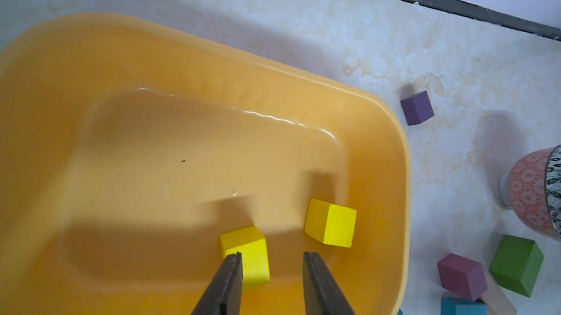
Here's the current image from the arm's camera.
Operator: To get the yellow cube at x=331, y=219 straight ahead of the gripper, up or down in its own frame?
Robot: down
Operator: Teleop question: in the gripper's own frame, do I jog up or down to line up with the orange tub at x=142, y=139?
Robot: up
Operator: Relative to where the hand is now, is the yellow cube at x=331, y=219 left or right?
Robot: right
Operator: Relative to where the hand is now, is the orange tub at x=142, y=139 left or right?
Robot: left
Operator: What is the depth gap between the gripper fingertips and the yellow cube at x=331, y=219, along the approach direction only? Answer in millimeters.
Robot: 69 millimeters
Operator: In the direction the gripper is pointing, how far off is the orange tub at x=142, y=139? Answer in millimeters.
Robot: 81 millimeters
